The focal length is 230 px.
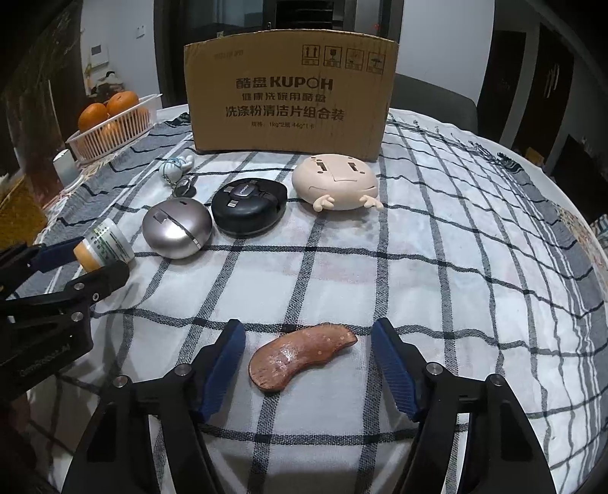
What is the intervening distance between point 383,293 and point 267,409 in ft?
0.314

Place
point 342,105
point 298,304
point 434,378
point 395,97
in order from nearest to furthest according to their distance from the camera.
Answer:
point 434,378
point 298,304
point 342,105
point 395,97

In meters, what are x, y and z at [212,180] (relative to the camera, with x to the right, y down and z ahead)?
(-0.098, -0.084, 0.219)

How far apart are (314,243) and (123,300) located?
0.479 ft

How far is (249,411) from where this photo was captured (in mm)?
94

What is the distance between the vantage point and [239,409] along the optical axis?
0.095 m

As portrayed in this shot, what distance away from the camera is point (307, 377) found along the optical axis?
0.108 m

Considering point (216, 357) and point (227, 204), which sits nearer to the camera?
point (216, 357)

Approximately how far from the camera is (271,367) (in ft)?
0.333

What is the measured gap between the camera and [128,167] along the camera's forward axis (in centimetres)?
25.5

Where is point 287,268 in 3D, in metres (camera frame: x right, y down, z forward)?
(-0.013, 0.004, 0.151)

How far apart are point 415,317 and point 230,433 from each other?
0.401ft

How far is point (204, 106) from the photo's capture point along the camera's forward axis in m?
0.207

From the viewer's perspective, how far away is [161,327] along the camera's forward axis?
0.117 metres

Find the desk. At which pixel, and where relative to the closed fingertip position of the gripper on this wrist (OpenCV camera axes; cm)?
(455, 266), offset (11.5, -3.2, 2.9)

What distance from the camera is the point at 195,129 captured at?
231 mm

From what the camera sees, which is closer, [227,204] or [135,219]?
[227,204]

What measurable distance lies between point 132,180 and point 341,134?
0.864ft
